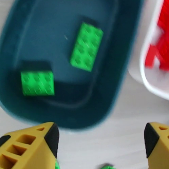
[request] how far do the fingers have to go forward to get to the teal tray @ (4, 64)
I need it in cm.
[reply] 7.9
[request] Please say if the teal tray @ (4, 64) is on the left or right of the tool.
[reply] left
